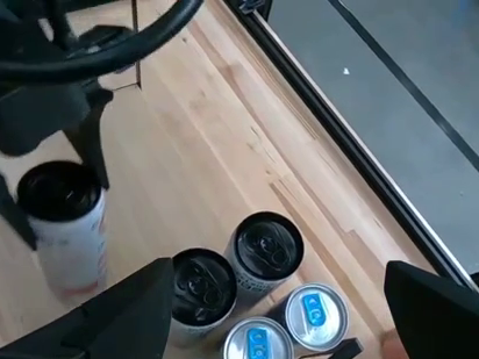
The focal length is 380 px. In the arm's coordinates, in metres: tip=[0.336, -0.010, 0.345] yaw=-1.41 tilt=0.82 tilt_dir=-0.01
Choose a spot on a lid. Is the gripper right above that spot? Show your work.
Lid: at (258, 346)
Spot straight below the gripper: (225, 340)
Gap right in the image ≈ 0.024 m
Gap up in the image ≈ -0.003 m
Image right, in the arm's axes = (cos(yaw), sin(yaw)) = (cos(-1.41), sin(-1.41)) = (0.160, -0.987)
Image up, in the arm's axes = (-sin(yaw), cos(yaw)) = (0.987, 0.160)
Move = gap right × image right + gap up × image up = 0.024 × (0.160, -0.987) + (-0.003) × (0.987, 0.160) = (0.001, -0.024) m
Goal = tip + move = (0.336, -0.010) + (0.001, -0.024) = (0.337, -0.034) m
Distance to move = √(0.001² + (-0.024)²) = 0.024 m
Lined up (within 0.02 m)? 0.024 ≥ 0.02, so no
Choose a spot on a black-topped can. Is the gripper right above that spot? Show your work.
Black-topped can: at (265, 244)
Spot straight below the gripper: (225, 340)
Gap right in the image ≈ 0.026 m
Gap up in the image ≈ 0.068 m
Image right, in the arm's axes = (cos(yaw), sin(yaw)) = (cos(-1.41), sin(-1.41)) = (0.160, -0.987)
Image up, in the arm's axes = (-sin(yaw), cos(yaw)) = (0.987, 0.160)
Move = gap right × image right + gap up × image up = 0.026 × (0.160, -0.987) + 0.068 × (0.987, 0.160) = (0.071, -0.015) m
Goal = tip + move = (0.336, -0.010) + (0.071, -0.015) = (0.407, -0.025) m
Distance to move = √(0.071² + (-0.015)²) = 0.073 m
Lined up (within 0.02 m)? 0.073 ≥ 0.02, so no
